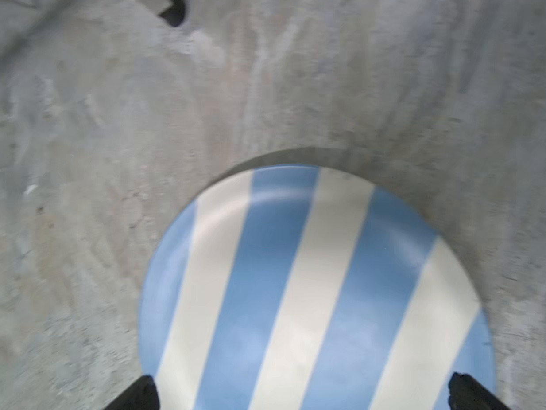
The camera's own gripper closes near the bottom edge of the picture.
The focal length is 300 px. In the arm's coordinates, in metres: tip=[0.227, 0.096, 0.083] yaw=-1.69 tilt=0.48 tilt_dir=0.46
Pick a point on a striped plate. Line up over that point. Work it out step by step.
Striped plate: pixel (311, 318)
Spot straight below the gripper: (336, 307)
Gap right in the picture ≈ -0.014 m
Gap up in the picture ≈ -0.007 m
Picture right, in the arm's axes = (cos(yaw), sin(yaw)) = (cos(-1.69), sin(-1.69)) = (-0.119, -0.993)
Picture up, in the arm's axes = (-sin(yaw), cos(yaw)) = (0.993, -0.119)
Move = gap right · picture right + gap up · picture up = -0.014 · (-0.119, -0.993) + (-0.007) · (0.993, -0.119) = (-0.005, 0.015) m
New position = tip + move = (0.227, 0.096) + (-0.005, 0.015) = (0.222, 0.111) m
Length of the move = √((-0.005)² + 0.015²) = 0.016 m
Lined up before the move (within 0.02 m)? 0.016 < 0.02, so yes
